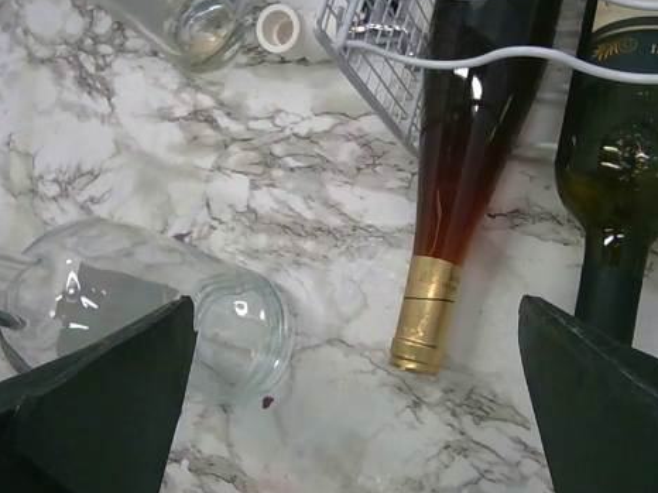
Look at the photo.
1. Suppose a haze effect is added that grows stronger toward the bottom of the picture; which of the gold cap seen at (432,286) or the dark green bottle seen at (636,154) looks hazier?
the gold cap
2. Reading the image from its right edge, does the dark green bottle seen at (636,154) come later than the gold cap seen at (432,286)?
no
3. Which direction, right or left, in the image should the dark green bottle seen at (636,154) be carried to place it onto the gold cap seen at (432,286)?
left
